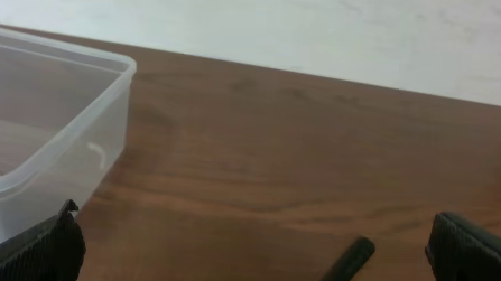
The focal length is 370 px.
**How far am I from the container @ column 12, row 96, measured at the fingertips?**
15.1 inches.

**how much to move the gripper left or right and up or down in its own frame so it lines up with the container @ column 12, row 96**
10.0 inches to the left / 2.9 inches down.

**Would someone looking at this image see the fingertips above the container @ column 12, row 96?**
No.

